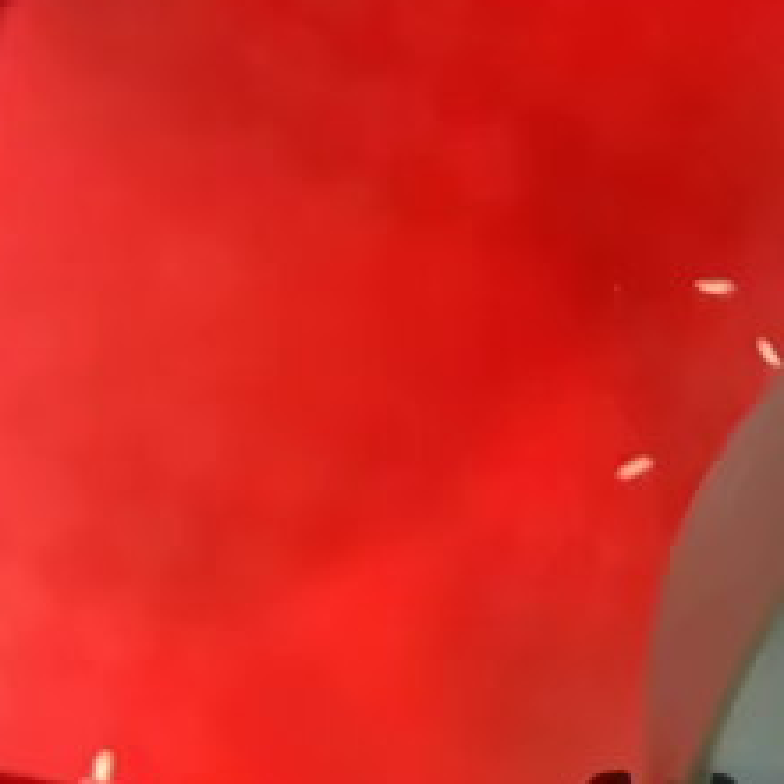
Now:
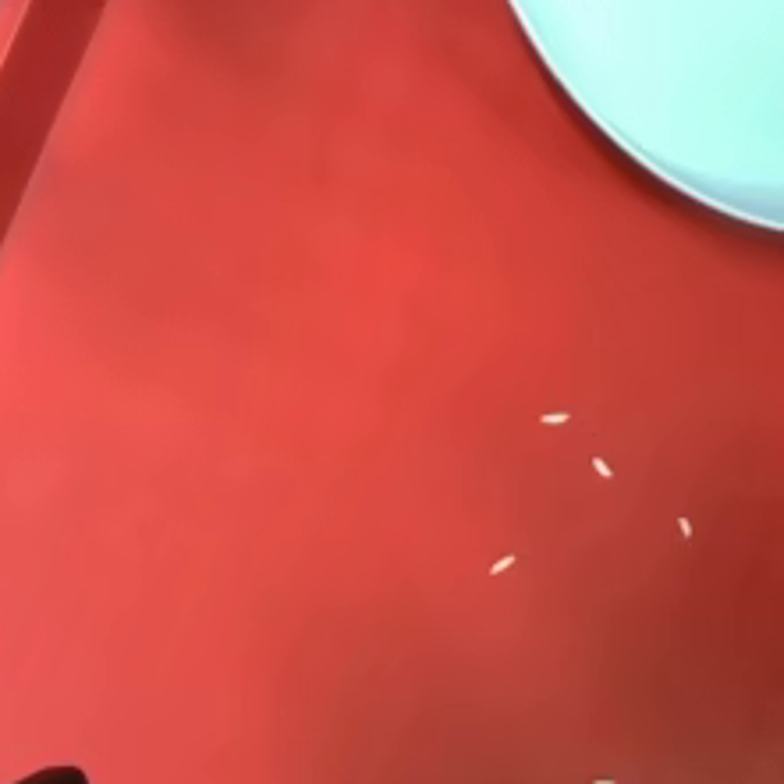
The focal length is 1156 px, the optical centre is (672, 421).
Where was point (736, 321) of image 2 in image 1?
out of view
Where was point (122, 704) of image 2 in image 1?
[158, 615]
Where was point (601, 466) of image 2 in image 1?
[764, 344]
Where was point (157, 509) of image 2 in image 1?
[203, 379]
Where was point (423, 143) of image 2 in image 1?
out of view
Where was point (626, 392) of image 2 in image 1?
out of view
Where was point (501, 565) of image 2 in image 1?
[633, 471]
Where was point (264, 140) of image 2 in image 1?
out of view
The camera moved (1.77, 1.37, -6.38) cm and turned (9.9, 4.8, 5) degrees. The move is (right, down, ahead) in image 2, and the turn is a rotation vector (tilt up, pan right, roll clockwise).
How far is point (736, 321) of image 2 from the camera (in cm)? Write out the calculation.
Match in image 1: out of view, so can't triangulate
Depth ≈ 29.8 cm
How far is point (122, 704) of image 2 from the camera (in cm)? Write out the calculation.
Match in image 1: (158, 615)
Lens distortion: small
Without the rotation = (158, 615) rotated by (-9.9, -4.8, -5) degrees = (37, 896)
Shift in y = 896 - 704 = 192 px
Pixels from centre = 896 - 421 = 475 px
Depth = (focal length · move down - pixels from centre · move ahead) / shift = (1156 · 1.37 - 475 · (-6.38)) / 192 = (1583.72 - (-3030.5)) / 192 = 4614.22 / 192 = 24.0 cm
